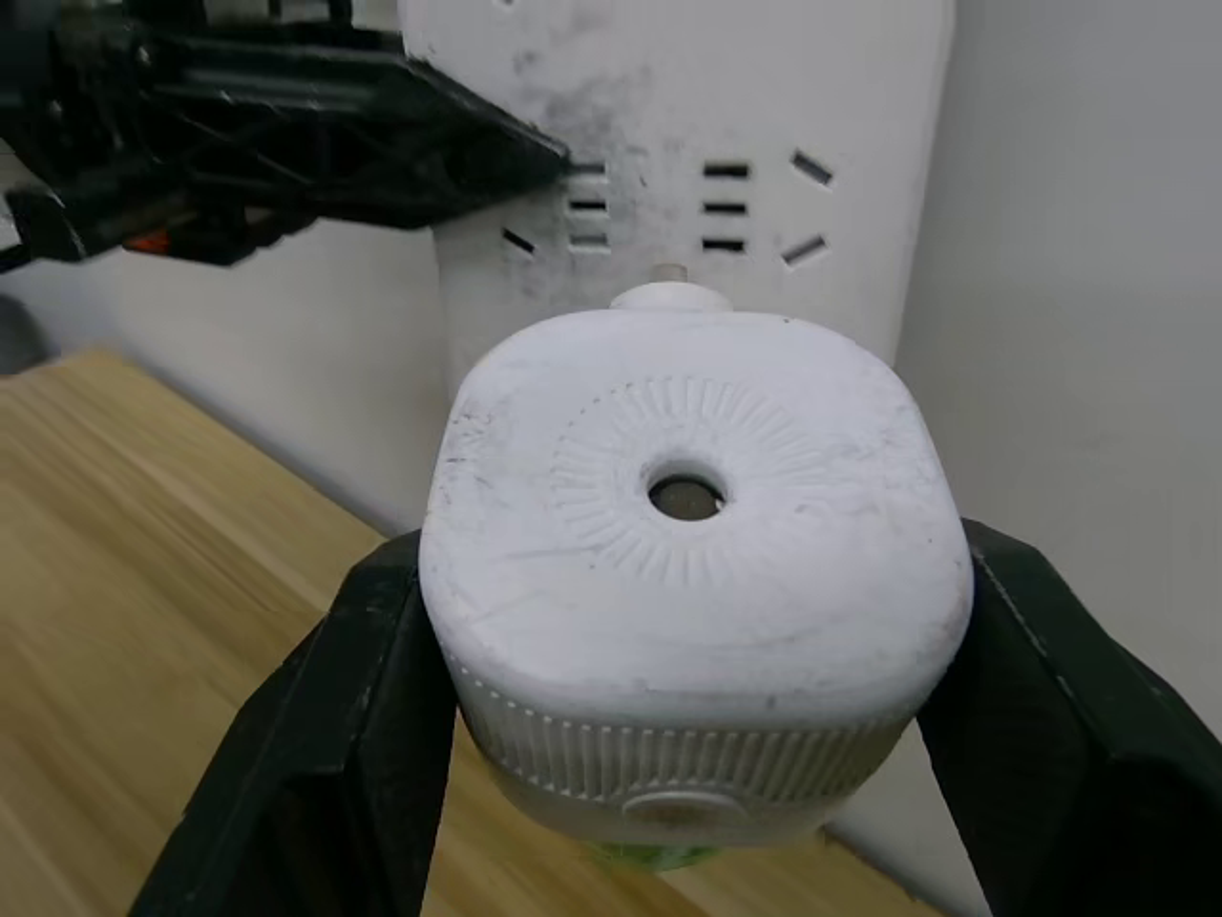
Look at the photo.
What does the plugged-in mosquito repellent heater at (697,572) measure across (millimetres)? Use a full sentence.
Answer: The width of the plugged-in mosquito repellent heater at (697,572) is 54mm.
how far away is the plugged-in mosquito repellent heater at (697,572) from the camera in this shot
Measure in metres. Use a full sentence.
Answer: The distance from the camera to the plugged-in mosquito repellent heater at (697,572) is 0.070m.
